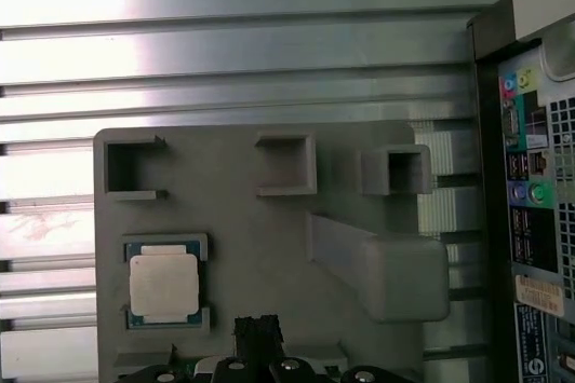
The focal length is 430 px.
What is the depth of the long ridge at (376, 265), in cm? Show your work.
Real span ≈ 2.9 cm
Endpoints: (367, 313), (383, 235)
Span in the image = √((383 − 367)² + (313 − 235)²) = 80 px
Distance = focal length × real span / span in the image = 430 × 2.9 / 80 = 15.6 cm
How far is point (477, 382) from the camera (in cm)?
29.2
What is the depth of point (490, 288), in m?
0.281
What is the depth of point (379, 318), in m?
0.150
